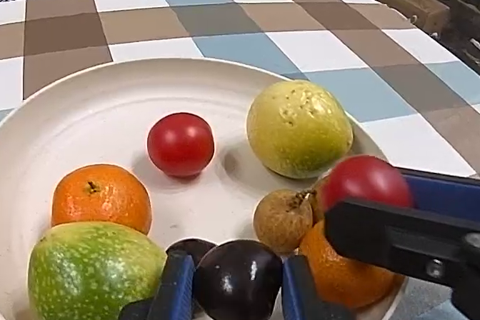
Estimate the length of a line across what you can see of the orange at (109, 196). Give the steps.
Physical size ≈ 3.9 cm
Edges: (54, 191), (150, 201)
Size in the image = √((150 - 54)² + (201 - 191)²) = 97 px
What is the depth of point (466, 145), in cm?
28.3
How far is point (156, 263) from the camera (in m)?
0.13
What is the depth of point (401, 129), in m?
0.28
